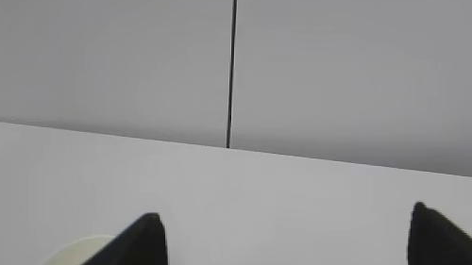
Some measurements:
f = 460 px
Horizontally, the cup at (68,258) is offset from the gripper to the left.
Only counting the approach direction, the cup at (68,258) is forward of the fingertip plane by 6.4 inches.
